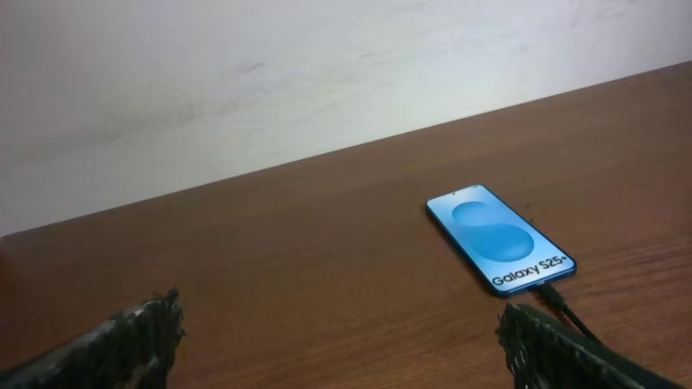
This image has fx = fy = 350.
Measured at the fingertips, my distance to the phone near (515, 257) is 26.9cm.
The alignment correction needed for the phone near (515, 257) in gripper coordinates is 15.2cm right and 11.7cm down.
